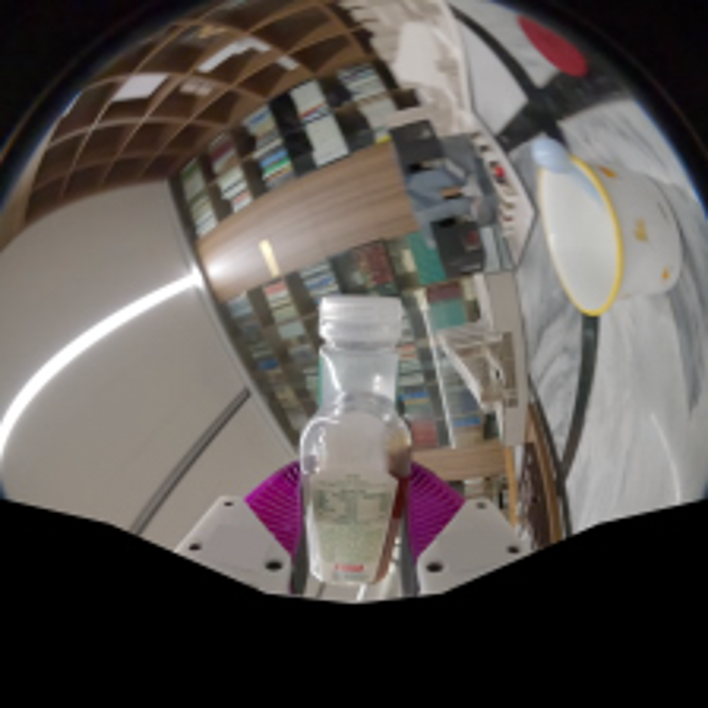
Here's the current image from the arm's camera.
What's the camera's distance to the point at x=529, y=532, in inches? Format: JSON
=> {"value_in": 16.0}
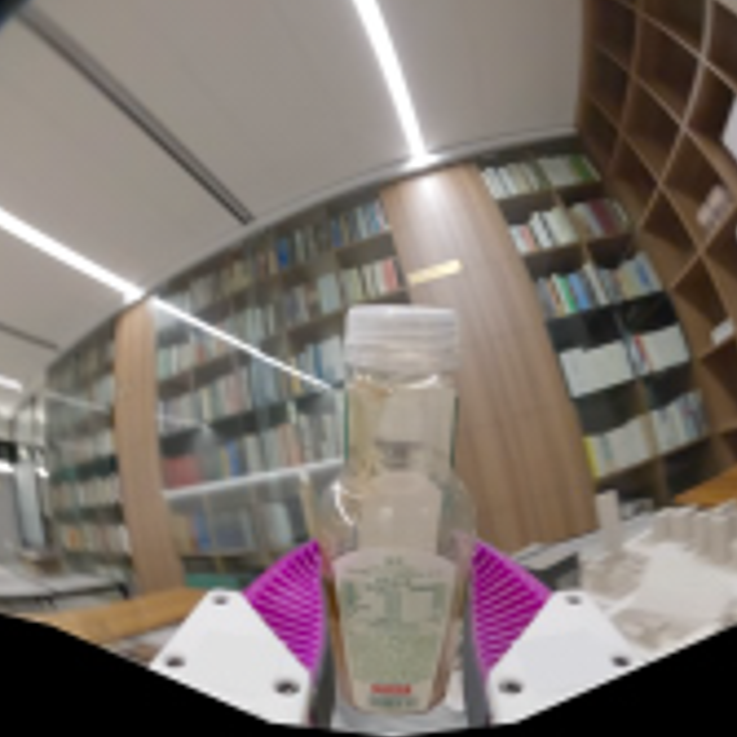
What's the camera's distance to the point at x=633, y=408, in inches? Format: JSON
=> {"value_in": 81.1}
